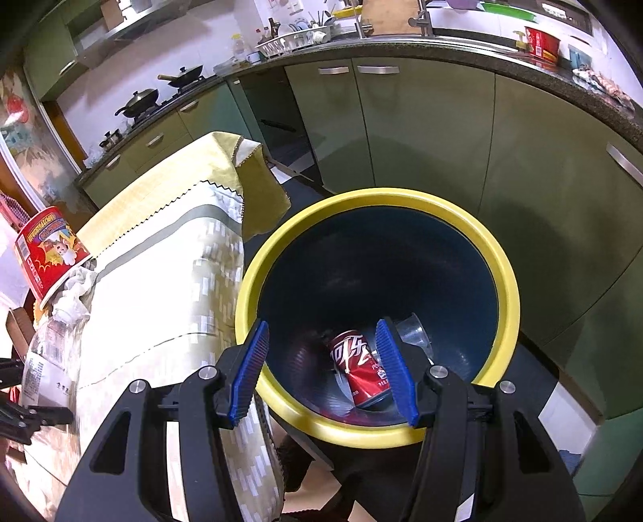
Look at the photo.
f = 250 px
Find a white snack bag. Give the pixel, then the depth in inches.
white snack bag not found
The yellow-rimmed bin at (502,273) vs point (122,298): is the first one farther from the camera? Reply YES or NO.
NO
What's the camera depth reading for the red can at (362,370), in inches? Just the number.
12.3
